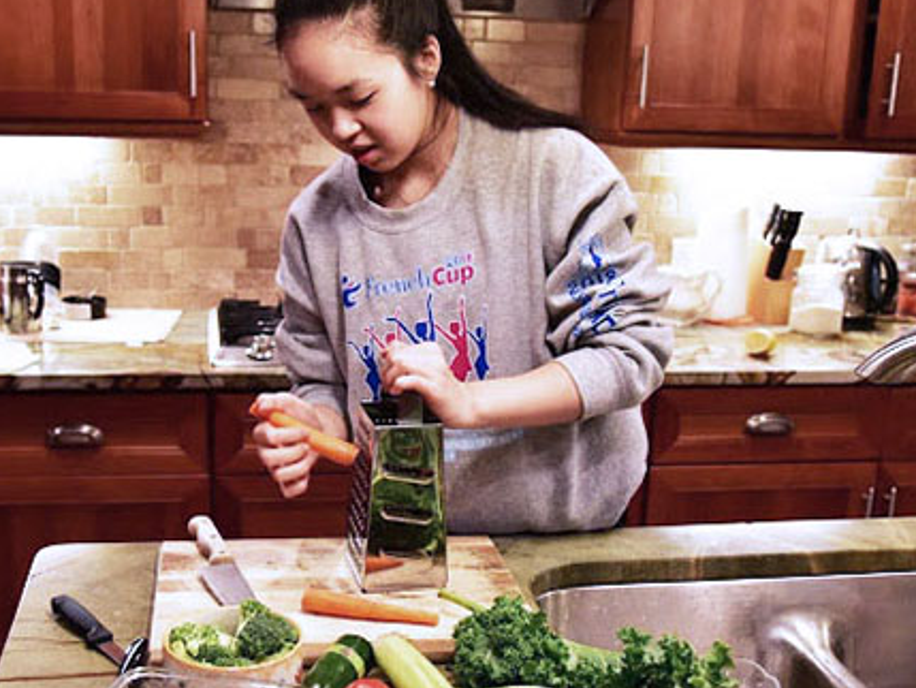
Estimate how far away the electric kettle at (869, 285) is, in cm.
329.5
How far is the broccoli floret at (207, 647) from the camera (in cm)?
113.0
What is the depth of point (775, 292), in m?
3.34
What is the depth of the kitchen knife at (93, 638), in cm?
128.6
